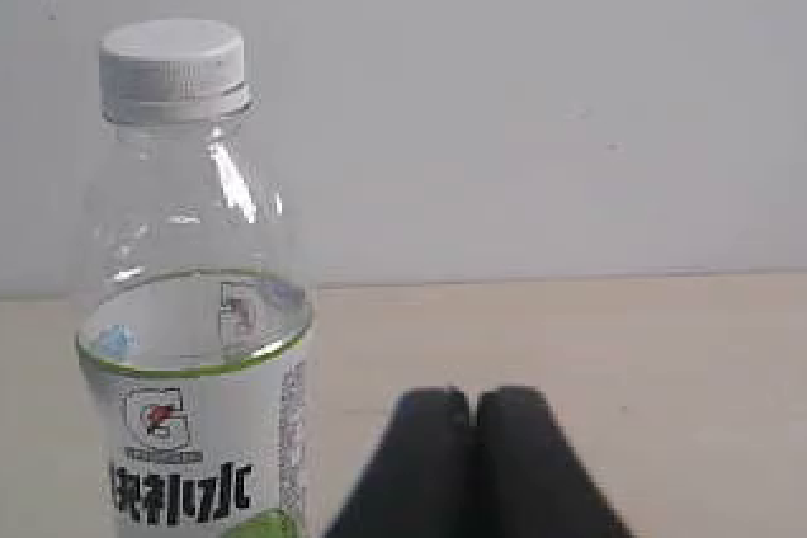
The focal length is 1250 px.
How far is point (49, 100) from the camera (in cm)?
67.1
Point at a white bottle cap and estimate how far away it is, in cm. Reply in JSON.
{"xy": [173, 69], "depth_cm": 34.2}
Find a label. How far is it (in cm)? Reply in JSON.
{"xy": [201, 488], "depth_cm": 36.2}
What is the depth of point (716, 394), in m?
0.613
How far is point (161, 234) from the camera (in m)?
0.355
